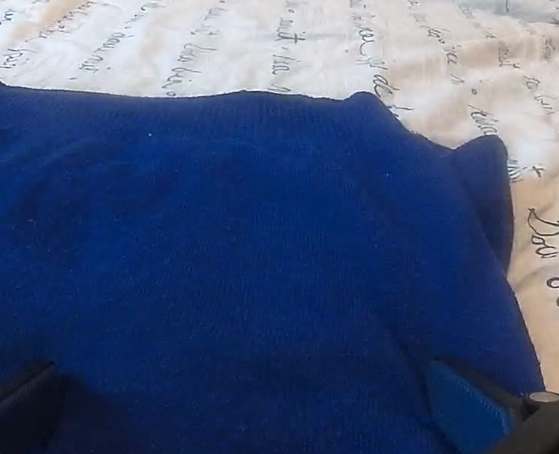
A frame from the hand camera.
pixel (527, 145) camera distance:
29.6 cm
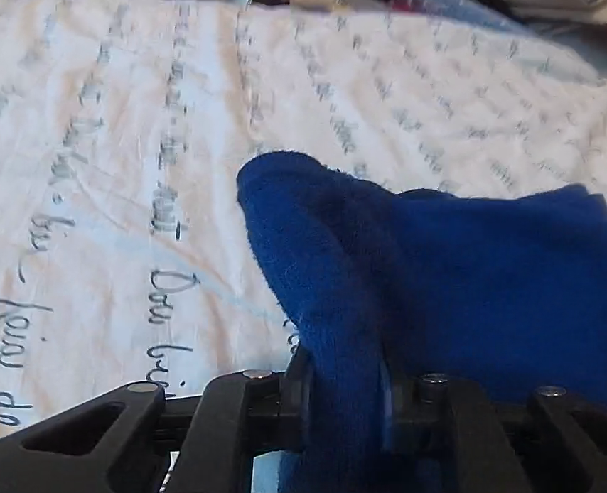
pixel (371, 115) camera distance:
43.6 cm
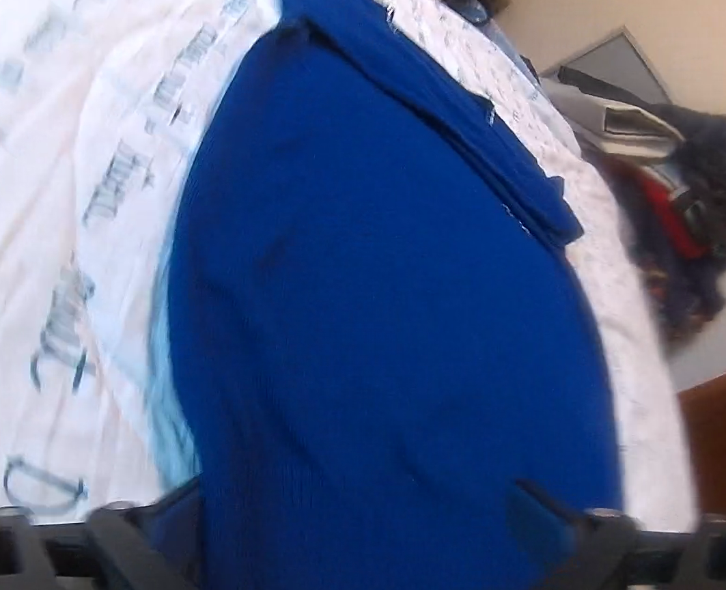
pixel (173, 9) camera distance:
24.5 cm
